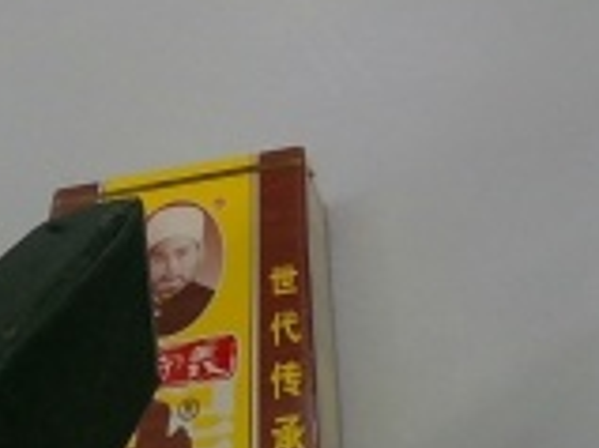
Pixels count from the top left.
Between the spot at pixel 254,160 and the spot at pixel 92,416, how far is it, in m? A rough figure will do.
It comes to 0.11 metres.
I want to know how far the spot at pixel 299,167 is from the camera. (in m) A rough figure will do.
0.18 metres.
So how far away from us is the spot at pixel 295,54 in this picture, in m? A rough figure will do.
About 0.24 metres from the camera.
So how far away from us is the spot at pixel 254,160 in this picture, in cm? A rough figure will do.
Depth: 19 centimetres.
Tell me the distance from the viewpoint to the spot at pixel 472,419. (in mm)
It's roughly 163 millimetres from the lens.
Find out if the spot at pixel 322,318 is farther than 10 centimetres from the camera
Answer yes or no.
Yes
